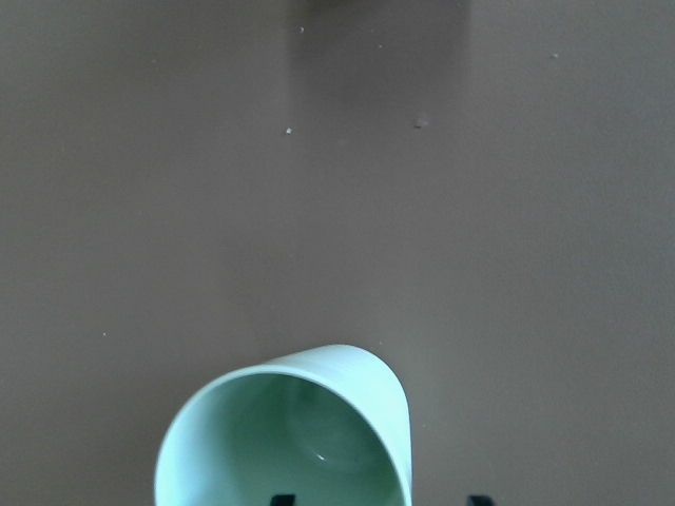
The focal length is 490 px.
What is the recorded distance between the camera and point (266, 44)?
21.9 cm

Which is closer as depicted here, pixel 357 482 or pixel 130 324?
pixel 357 482

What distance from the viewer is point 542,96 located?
0.192 metres

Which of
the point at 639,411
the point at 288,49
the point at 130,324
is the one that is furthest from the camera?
the point at 130,324

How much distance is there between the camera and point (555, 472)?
0.639ft

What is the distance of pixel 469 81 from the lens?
198 millimetres

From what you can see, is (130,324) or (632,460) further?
(130,324)

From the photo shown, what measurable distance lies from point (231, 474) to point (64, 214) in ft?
0.526

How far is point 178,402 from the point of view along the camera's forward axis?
0.236 meters

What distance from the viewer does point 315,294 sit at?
0.217 meters

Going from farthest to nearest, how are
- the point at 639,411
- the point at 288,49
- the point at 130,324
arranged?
1. the point at 130,324
2. the point at 288,49
3. the point at 639,411

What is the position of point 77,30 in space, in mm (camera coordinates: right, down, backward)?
(-131, -111, -244)

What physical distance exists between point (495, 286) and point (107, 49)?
21.5 cm

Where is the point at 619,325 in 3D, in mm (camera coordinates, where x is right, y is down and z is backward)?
(108, 28, -187)

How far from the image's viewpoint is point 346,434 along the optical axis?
213mm

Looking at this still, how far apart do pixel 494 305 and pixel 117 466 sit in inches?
7.92

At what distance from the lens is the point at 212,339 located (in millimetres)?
231

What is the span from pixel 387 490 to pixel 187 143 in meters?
0.177

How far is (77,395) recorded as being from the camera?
251 millimetres

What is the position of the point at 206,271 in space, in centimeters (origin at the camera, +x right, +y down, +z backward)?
(-6.3, 0.9, -23.1)

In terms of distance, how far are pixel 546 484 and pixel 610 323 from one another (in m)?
0.070

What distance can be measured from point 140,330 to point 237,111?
0.117m

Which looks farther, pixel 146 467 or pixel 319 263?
pixel 146 467
